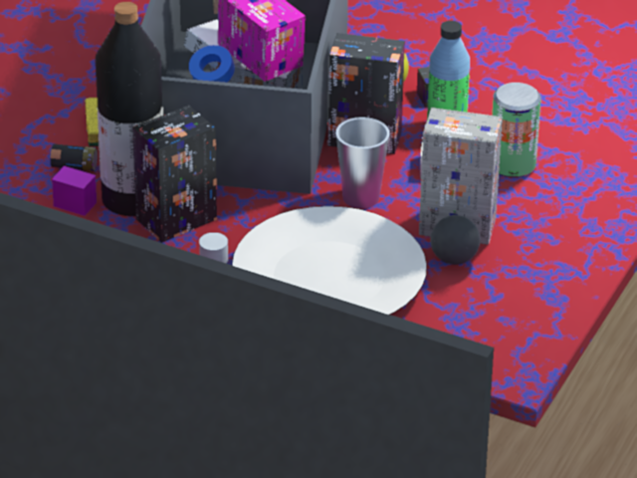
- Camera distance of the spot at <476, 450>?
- 3.2 m
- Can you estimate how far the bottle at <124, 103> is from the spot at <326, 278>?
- 0.4 m
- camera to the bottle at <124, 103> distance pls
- 3.6 m
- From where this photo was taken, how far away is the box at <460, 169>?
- 3.6 m
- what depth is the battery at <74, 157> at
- 3.8 m
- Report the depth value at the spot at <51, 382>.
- 3.5 m
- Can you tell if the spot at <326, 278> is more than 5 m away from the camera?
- nope
